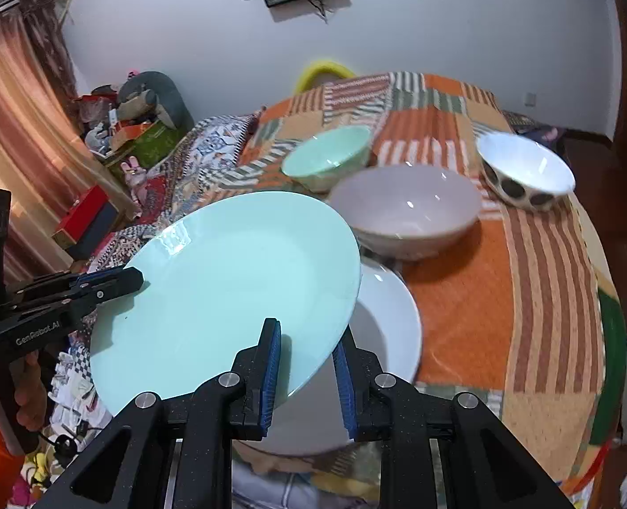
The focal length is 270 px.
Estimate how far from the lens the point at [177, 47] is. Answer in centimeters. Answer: around 115.0 cm
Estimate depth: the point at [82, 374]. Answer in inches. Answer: around 19.3 in
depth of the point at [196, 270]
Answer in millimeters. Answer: around 183 mm
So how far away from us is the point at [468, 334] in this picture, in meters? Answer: around 0.193 m
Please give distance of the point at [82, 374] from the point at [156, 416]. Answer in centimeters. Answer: around 77.5 cm
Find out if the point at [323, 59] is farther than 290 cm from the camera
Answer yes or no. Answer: no
